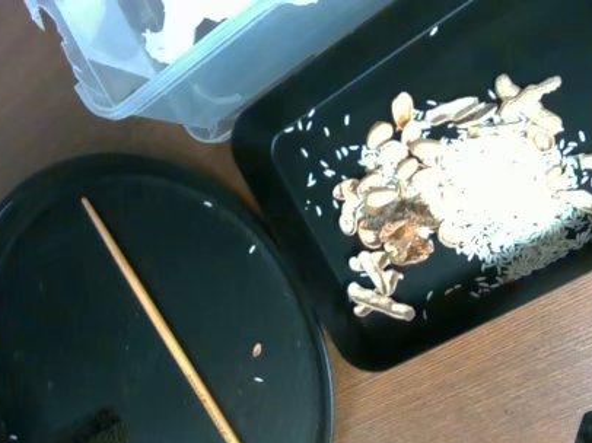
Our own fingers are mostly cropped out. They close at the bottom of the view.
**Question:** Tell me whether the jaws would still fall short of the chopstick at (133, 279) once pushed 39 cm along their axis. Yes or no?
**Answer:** no

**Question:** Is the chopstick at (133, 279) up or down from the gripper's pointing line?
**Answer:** Go down.

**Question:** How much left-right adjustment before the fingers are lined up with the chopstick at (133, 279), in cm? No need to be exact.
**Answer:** My estimate is 17 cm to the left.

